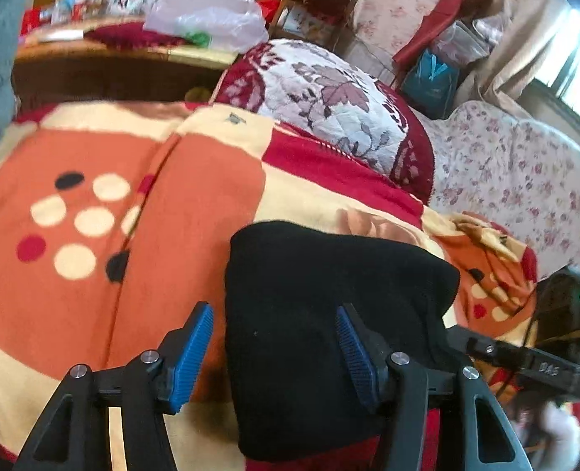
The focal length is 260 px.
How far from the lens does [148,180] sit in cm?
20.0

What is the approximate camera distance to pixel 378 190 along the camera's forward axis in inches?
15.76

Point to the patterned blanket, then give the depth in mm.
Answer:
[81, 291], 129 mm

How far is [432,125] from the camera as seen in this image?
0.74 m

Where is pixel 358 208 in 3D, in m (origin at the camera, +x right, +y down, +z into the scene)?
(0.088, -0.036, 0.321)

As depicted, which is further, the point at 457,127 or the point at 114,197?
the point at 457,127

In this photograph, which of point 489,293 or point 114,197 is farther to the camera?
point 489,293

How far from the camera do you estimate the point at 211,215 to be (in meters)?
0.20

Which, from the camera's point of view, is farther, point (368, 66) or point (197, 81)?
point (368, 66)

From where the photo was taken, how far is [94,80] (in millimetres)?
463

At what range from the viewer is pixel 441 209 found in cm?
56.3

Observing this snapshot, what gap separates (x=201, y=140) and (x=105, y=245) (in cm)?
15.1

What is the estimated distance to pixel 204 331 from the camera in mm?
97

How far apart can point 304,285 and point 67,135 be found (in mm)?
307

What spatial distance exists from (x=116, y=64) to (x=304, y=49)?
49.4 cm

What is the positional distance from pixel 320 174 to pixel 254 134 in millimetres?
102

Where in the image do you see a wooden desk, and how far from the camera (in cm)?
(110, 67), 44.8 cm

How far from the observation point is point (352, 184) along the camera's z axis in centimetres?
36.6

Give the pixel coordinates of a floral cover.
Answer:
(526, 171)

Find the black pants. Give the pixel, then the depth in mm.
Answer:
(330, 333), 132 mm

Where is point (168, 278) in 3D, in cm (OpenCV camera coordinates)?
(-8.0, 2.8, 15.3)
